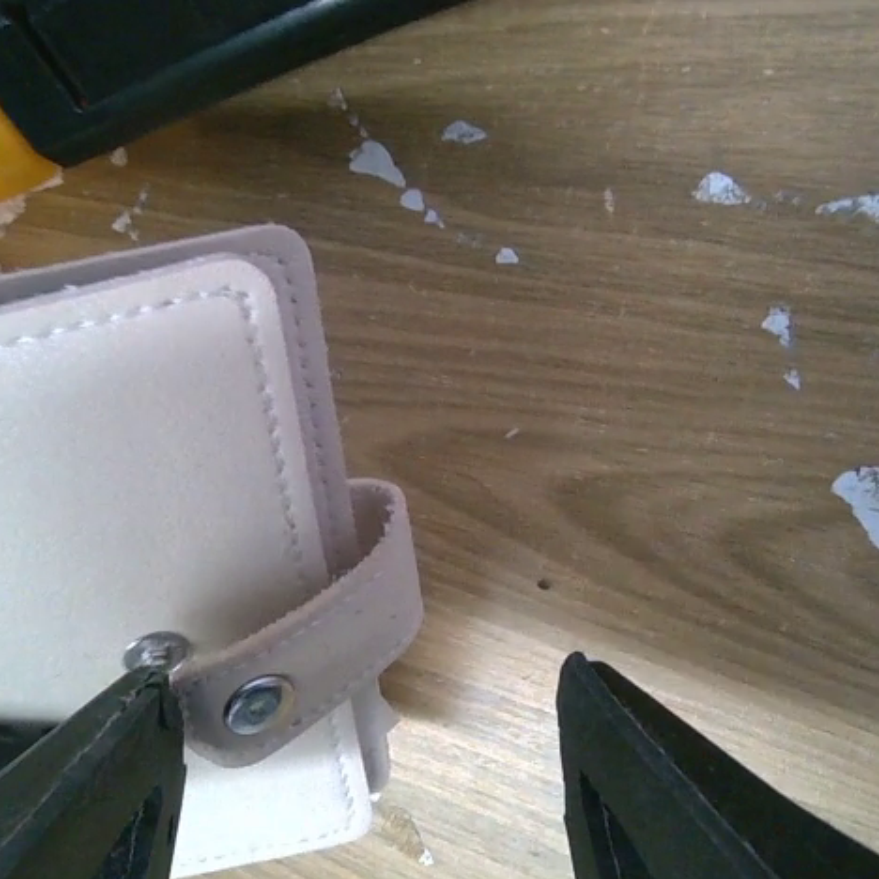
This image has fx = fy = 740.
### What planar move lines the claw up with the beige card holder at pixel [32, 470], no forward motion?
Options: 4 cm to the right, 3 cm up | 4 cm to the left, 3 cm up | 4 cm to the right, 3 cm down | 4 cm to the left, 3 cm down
4 cm to the left, 3 cm up

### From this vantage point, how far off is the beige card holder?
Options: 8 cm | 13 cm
8 cm

